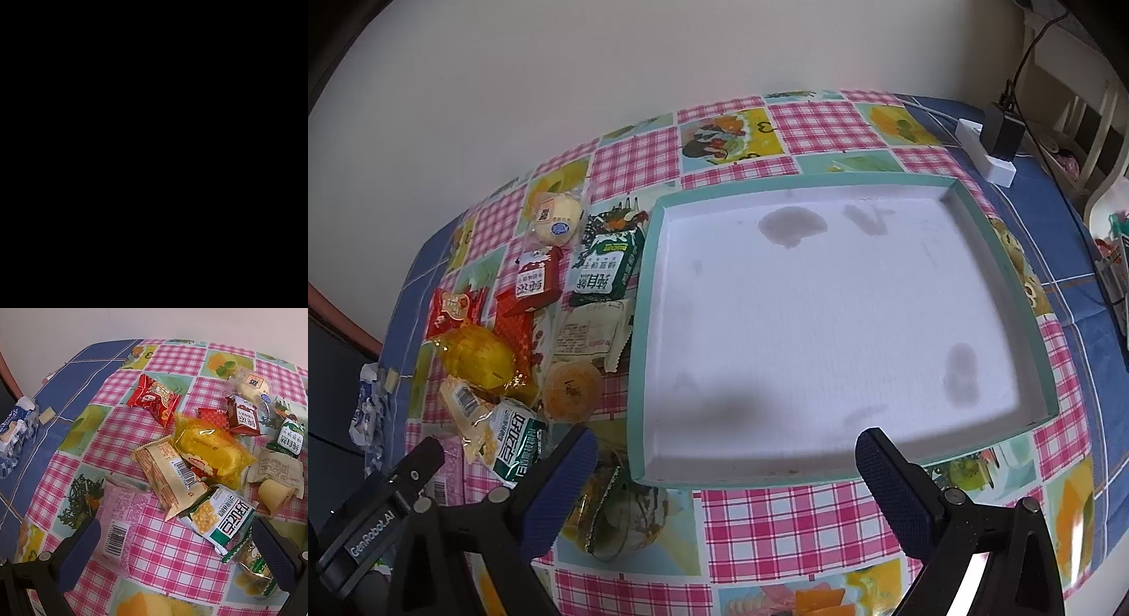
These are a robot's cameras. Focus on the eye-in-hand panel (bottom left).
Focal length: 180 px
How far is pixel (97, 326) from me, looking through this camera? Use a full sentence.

The depth of pixel (97, 326) is 46.5cm.

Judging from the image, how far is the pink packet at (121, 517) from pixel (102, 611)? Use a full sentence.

distance from the pink packet at (121, 517) to pixel (102, 611) is roughly 13.0cm

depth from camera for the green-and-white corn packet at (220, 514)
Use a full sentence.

The camera sees the green-and-white corn packet at (220, 514) at a depth of 17.1cm.

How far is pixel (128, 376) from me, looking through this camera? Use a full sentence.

Pixel (128, 376) has a depth from the camera of 36.2cm.

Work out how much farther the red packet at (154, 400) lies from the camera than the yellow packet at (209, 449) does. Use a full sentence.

The front-to-back separation from the yellow packet at (209, 449) back to the red packet at (154, 400) is 7.0cm.

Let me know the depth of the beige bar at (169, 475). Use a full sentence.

The camera is separated from the beige bar at (169, 475) by 19.1cm.

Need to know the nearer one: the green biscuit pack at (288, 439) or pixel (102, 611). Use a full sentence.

Between the green biscuit pack at (288, 439) and pixel (102, 611), the lens is nearest to pixel (102, 611).

